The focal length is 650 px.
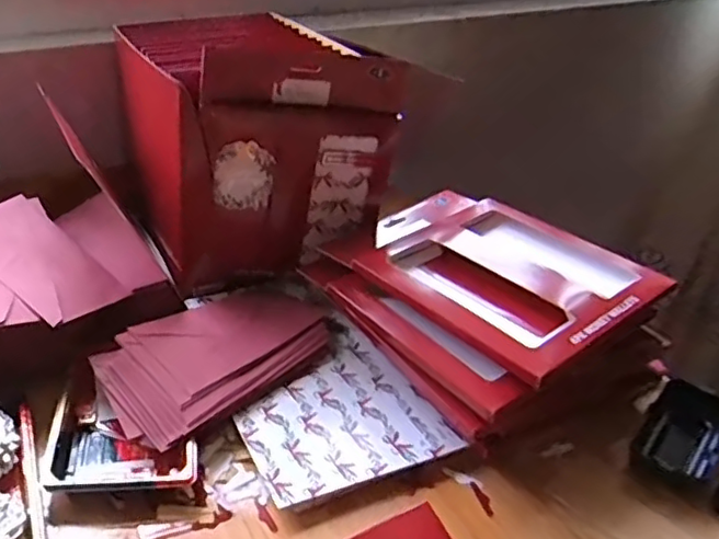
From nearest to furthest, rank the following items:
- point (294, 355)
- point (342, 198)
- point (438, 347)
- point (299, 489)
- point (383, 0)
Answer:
point (299, 489), point (438, 347), point (294, 355), point (342, 198), point (383, 0)

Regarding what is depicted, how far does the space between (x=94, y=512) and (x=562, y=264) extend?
0.458 m

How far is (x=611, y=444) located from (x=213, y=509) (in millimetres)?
387

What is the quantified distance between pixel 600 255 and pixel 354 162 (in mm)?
234

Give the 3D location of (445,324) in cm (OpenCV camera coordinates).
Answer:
(6.2, 4.2, 53.7)

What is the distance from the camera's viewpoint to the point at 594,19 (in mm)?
1295

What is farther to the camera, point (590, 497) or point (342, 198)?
point (342, 198)

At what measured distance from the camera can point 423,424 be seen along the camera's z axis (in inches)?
22.08

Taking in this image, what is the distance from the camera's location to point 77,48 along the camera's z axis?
67.5 cm

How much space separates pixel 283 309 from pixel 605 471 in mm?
298

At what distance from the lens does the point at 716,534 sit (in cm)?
52.6

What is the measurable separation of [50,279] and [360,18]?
1.961ft

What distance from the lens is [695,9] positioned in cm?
128.3

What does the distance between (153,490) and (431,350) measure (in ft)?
0.784

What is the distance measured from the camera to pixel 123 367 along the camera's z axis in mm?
516

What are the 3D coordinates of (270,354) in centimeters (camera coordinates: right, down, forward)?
(-8.3, 7.6, 58.5)

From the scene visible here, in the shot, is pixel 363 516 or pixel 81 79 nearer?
pixel 363 516

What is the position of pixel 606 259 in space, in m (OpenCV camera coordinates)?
(0.211, -0.012, 0.636)

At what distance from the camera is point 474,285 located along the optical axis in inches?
23.50

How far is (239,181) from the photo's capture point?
0.615 meters

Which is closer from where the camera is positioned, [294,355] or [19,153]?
[294,355]

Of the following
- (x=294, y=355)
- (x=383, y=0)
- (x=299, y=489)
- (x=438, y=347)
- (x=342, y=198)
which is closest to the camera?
(x=299, y=489)

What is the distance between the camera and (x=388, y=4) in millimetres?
973
